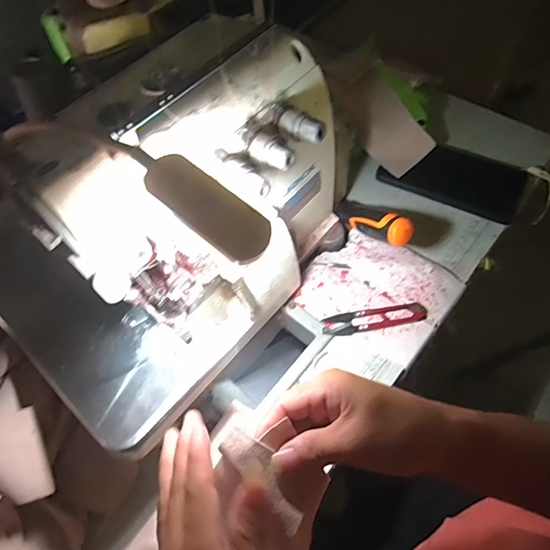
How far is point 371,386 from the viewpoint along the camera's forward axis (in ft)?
0.833

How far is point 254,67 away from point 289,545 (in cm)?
31.6

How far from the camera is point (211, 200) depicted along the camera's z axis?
22.4 centimetres

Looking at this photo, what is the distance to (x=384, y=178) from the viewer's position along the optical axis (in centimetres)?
51.5

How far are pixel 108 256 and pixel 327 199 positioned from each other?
0.266 metres

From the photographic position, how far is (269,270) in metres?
0.373

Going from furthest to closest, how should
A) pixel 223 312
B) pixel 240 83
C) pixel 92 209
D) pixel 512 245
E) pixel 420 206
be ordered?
pixel 512 245 > pixel 420 206 > pixel 223 312 > pixel 240 83 > pixel 92 209

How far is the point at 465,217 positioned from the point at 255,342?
28.2 centimetres

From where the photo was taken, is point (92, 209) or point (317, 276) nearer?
point (92, 209)

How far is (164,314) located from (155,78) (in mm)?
173

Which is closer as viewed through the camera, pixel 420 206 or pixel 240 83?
pixel 240 83

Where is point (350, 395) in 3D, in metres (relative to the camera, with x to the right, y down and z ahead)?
(0.045, 0.072, 0.246)

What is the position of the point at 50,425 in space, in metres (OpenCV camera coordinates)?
(-0.189, 0.126, 0.347)

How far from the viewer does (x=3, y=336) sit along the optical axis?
0.343 metres

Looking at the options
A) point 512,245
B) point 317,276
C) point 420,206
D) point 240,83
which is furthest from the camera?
point 512,245

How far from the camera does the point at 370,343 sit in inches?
16.42

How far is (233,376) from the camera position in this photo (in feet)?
1.445

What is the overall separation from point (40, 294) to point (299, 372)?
244mm

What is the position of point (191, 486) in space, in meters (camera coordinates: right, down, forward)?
(-0.045, 0.114, 0.224)

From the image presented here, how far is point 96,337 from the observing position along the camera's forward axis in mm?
327

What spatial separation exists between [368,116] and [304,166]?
18.5cm

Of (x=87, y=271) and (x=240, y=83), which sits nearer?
(x=87, y=271)

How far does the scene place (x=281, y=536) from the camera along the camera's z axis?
0.252 meters
